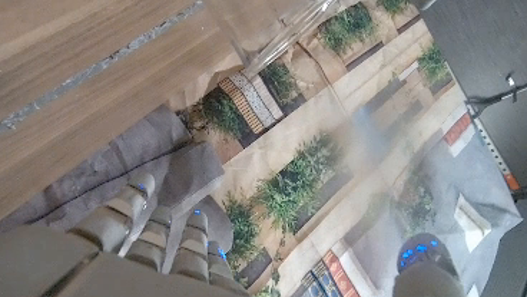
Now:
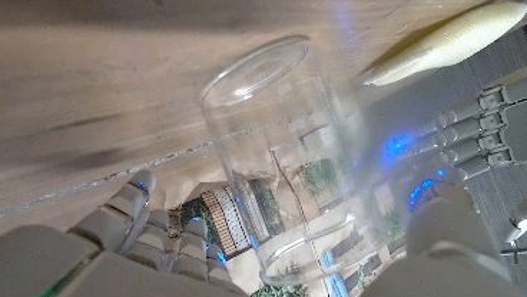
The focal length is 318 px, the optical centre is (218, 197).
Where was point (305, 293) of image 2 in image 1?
[342, 153]
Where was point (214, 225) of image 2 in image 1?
[237, 109]
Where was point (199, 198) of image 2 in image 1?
[217, 88]
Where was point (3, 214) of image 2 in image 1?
[40, 107]
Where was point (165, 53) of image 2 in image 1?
out of view
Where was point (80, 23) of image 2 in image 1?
out of view
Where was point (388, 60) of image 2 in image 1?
out of view
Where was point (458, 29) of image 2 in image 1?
out of view
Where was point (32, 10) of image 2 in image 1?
out of view
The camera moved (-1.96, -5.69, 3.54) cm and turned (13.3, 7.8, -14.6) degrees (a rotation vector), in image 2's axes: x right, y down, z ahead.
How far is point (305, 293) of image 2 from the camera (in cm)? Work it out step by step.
Match in image 1: (342, 153)
Lens distortion: small, but non-square pixels can throw off triangulation
Depth by eye ~ 68.2 cm
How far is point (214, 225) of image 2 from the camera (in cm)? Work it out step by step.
Match in image 1: (237, 109)
Lens distortion: small, but non-square pixels can throw off triangulation
Depth by eye ~ 59.5 cm
